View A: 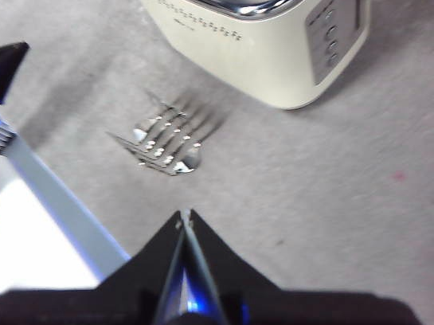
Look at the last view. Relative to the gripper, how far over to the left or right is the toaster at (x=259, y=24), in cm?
right 5.7
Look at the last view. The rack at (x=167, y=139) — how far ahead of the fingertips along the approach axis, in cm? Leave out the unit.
35.1
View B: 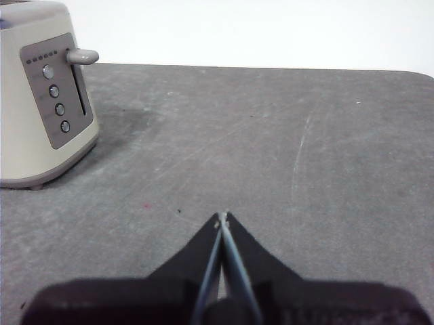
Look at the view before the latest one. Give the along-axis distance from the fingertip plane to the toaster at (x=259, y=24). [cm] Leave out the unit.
19.5
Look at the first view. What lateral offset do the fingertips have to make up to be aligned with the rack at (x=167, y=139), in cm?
left 2.4
